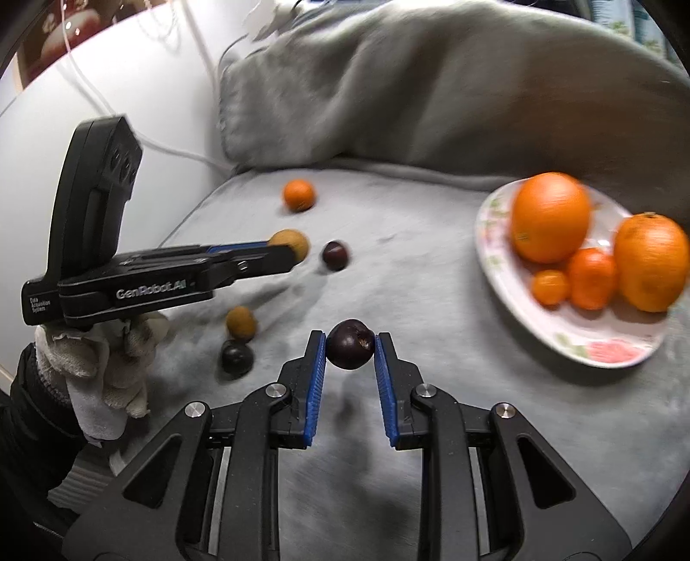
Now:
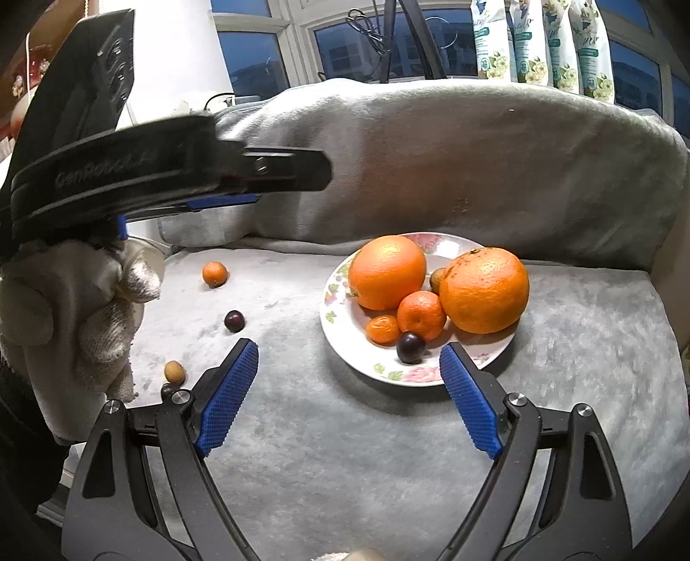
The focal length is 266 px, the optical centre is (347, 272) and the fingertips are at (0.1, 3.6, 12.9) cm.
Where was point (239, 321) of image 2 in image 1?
[342, 256]
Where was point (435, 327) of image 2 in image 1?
[606, 295]
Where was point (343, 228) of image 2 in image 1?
[474, 158]
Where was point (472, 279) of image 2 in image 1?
[662, 247]
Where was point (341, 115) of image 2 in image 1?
[497, 25]
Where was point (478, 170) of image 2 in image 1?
[631, 129]
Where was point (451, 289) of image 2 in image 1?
[640, 254]
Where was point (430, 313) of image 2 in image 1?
[607, 277]
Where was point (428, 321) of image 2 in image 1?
[603, 287]
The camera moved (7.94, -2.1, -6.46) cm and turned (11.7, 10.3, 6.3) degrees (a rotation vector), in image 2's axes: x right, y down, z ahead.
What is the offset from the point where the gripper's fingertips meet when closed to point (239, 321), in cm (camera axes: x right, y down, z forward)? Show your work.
Match in image 1: (342, 256)
Lens distortion: too large to triangulate
Depth: about 27.1 cm
Right of the camera: about -11.8 cm
Down from the camera: about 5.4 cm
Offset = (right, down, depth) - fingertips = (-11.8, 5.4, 27.1) - (0.1, 3.6, 12.9) = (-11.9, 1.8, 14.2) cm
Would the fingertips close on that exact spot? no
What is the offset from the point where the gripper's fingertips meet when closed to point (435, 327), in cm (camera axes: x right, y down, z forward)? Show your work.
Match in image 1: (606, 295)
Lens distortion: too large to triangulate
Depth: about 19.5 cm
Right of the camera: about 6.9 cm
Down from the camera: about 4.3 cm
Offset = (right, down, depth) - fingertips = (6.9, 4.3, 19.5) - (0.1, 3.6, 12.9) = (6.8, 0.7, 6.6) cm
Would the fingertips close on that exact spot? no
